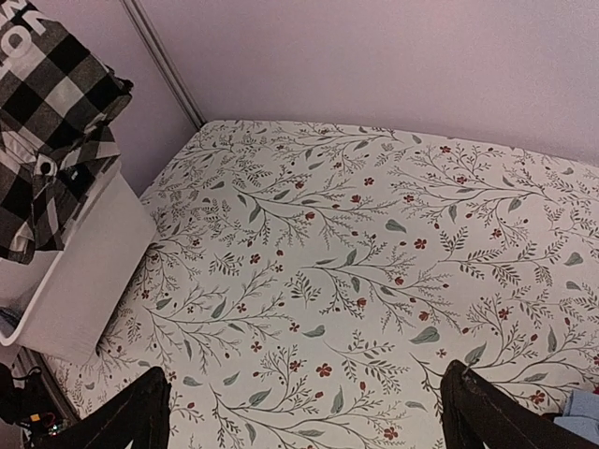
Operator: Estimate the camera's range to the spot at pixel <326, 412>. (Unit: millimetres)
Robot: 303
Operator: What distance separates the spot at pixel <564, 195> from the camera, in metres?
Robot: 0.359
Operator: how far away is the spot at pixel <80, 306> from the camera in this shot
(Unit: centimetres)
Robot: 39.0
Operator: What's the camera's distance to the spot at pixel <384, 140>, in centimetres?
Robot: 54.4
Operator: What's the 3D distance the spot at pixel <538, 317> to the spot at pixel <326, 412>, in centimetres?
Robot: 26.4
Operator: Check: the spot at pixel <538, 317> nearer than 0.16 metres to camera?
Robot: no
